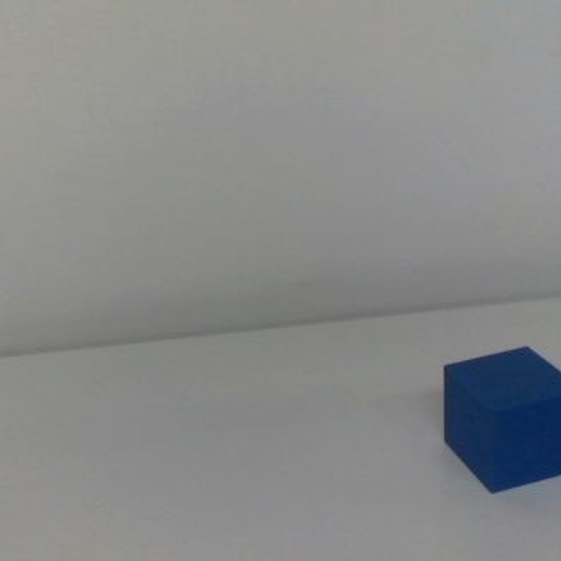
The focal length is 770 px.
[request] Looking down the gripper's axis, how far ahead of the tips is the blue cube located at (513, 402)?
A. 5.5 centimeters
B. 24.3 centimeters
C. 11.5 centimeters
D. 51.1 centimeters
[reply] B
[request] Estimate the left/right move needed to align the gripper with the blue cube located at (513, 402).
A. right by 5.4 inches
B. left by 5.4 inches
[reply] A
